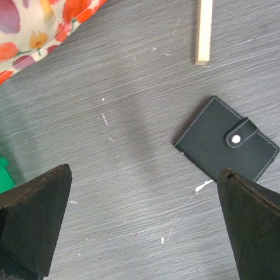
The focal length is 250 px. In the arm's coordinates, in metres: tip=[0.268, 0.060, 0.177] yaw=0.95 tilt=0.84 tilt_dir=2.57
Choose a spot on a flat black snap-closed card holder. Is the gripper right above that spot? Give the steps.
Flat black snap-closed card holder: at (226, 140)
Where the gripper would land: (151, 152)
Offset right in the picture ~ 0.087 m
Offset up in the picture ~ 0.016 m
Picture right, in the arm's axes = (cos(yaw), sin(yaw)) = (cos(0.95), sin(0.95)) = (0.582, 0.813)
Picture up, in the arm's axes = (-sin(yaw), cos(yaw)) = (-0.813, 0.582)
Move = offset right * picture right + offset up * picture up = 0.087 * (0.582, 0.813) + 0.016 * (-0.813, 0.582) = (0.038, 0.080) m
Goal = tip + move = (0.268, 0.060) + (0.038, 0.080) = (0.306, 0.140) m
Distance to move = sqrt(0.038**2 + 0.080**2) = 0.089 m
Lined up (within 0.02 m)? 0.089 >= 0.02, so no
